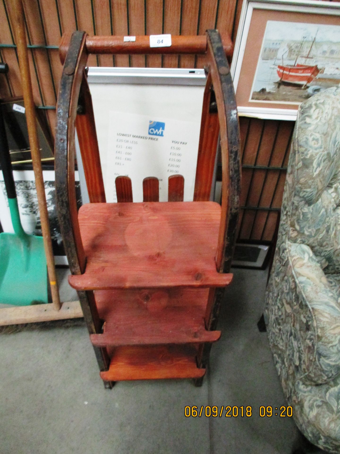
**Question:** Planning a pinch grasp on the white price list poster: how wide is it?
**Answer:** about 20.8 cm

**Question:** Estimate the camera's range to the white price list poster.
**Answer:** about 92.4 cm

